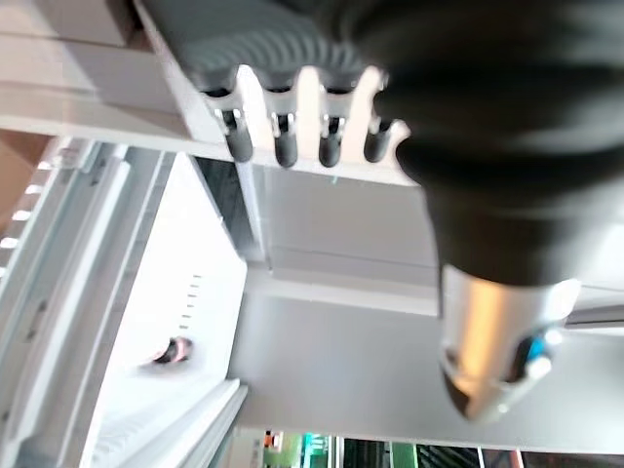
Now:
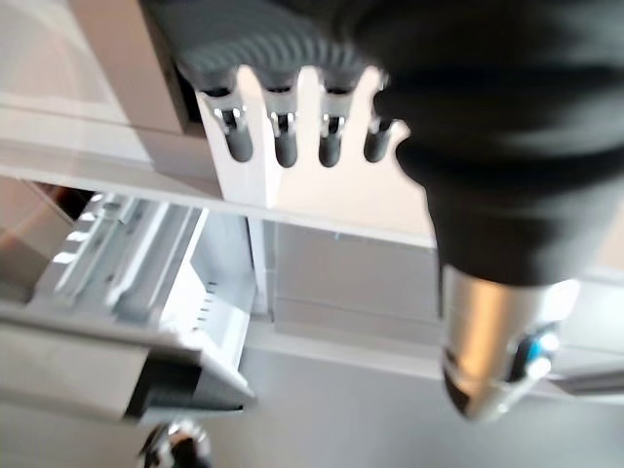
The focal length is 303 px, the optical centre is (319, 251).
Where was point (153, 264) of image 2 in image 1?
[124, 220]
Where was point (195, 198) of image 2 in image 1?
[158, 138]
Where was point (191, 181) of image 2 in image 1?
[150, 115]
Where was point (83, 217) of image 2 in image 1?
[39, 167]
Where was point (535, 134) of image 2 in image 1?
on the gripper
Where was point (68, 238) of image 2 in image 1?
[24, 192]
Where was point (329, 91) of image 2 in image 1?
on the gripper
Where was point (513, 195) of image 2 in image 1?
on the gripper
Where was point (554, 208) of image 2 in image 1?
on the gripper
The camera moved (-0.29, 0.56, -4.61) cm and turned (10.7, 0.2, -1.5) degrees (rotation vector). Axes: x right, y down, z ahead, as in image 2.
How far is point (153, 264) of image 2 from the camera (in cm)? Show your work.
Same point in image 1: (124, 220)
Lens distortion: small
With the camera's turn undone = (124, 220) rotated by (-10.7, -0.2, 1.5) degrees = (123, 272)
Shift in x = 123 - 153 = -30 px
Pixels from centre = 123 - 319 = -196 px
Depth = (focal length * move right - pixels from centre * move ahead) / shift = (303 * (-0.29) - (-196) * (-4.61)) / (-30) = (-87.87 - 903.56) / (-30) = -991.43 / (-30) = 33.0 cm
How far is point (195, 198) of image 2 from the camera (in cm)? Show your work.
Same point in image 1: (158, 138)
Lens distortion: small
With the camera's turn undone = (158, 138) rotated by (-10.7, -0.2, 1.5) degrees = (167, 195)
Shift in x = 167 - 195 = -28 px
Pixels from centre = 167 - 319 = -152 px
Depth = (focal length * move right - pixels from centre * move ahead) / shift = (303 * (-0.29) - (-152) * (-4.61)) / (-28) = (-87.87 - 700.72) / (-28) = -788.59 / (-28) = 28.2 cm
